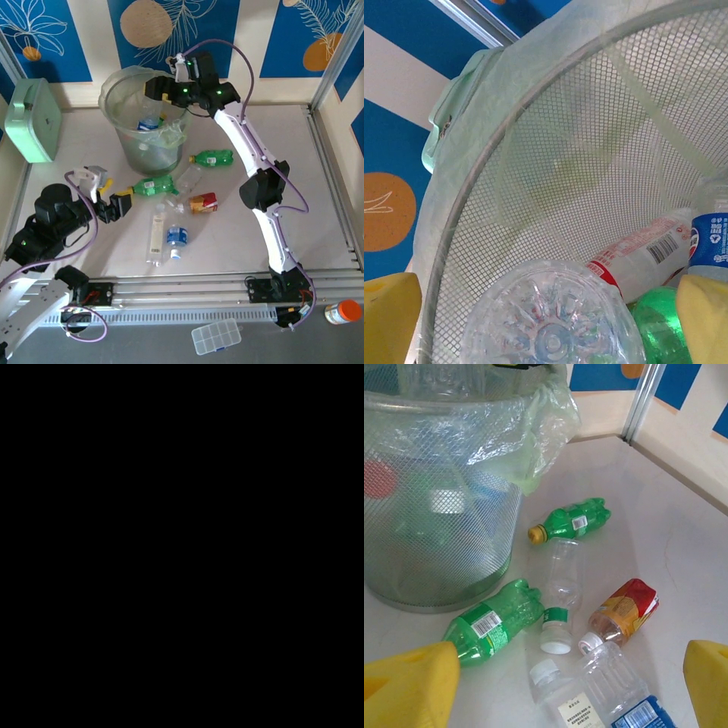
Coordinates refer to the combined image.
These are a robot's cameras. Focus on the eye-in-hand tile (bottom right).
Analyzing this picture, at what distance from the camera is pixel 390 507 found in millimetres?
259

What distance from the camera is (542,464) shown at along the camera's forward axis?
0.31 m

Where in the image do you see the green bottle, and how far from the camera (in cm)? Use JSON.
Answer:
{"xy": [494, 622], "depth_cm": 34.0}

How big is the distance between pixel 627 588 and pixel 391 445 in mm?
327

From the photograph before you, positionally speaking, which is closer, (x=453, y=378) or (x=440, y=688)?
(x=440, y=688)

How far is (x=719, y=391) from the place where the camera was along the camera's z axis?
2.304 feet

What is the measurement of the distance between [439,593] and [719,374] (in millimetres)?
796

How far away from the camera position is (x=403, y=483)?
24.0 centimetres

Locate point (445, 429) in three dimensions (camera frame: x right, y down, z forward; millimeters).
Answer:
(-68, -79, 207)

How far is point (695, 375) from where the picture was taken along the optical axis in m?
0.74

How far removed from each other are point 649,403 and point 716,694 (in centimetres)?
95.7

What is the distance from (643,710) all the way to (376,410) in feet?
1.11

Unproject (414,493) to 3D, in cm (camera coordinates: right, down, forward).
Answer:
(-10.7, -4.3, 24.9)

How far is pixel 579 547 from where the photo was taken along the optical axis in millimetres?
511

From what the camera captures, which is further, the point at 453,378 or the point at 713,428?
the point at 713,428

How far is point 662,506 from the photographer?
67.9 centimetres

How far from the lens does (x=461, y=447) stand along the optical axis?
0.732ft

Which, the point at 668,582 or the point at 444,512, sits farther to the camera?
the point at 668,582
